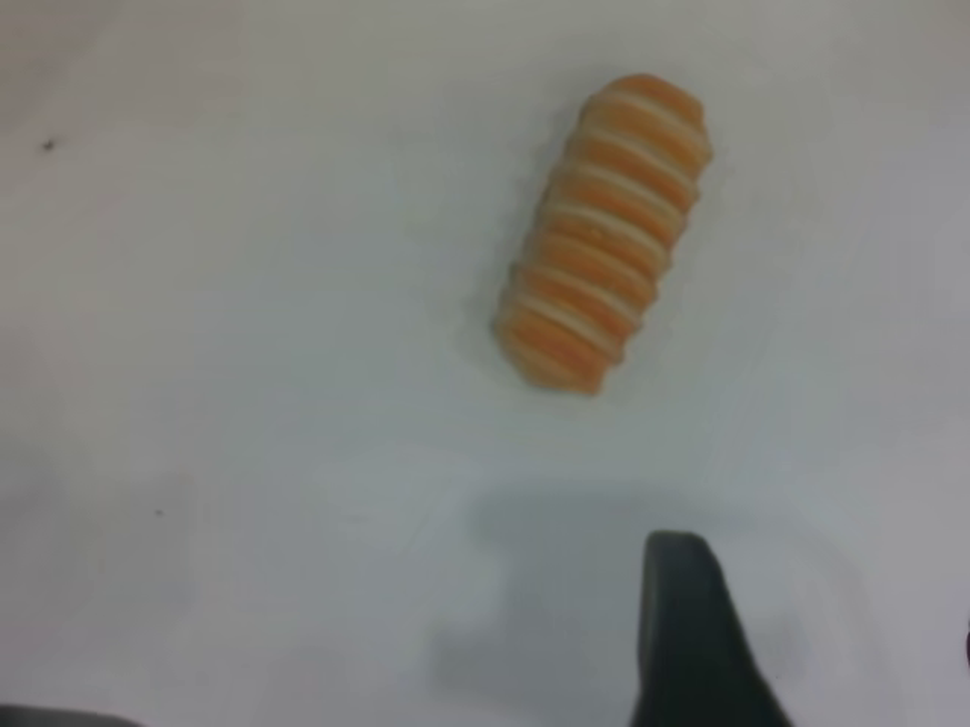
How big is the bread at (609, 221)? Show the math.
Real size ≈ 14.3 cm
Endpoints: (541, 386), (667, 84)
Size in pixels = √((667 - 541)² + (386 - 84)²) = 327 px
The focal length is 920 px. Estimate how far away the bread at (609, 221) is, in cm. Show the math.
Depth = focal length · real size / size in pixels = 920 · 14.3 / 327 = 40.2 cm
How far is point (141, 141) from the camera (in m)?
0.417
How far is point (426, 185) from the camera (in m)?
0.423
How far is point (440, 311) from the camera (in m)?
0.415
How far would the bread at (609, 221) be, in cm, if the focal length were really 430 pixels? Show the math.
Depth = focal length · real size / size in pixels = 430 · 14.3 / 327 = 18.8 cm
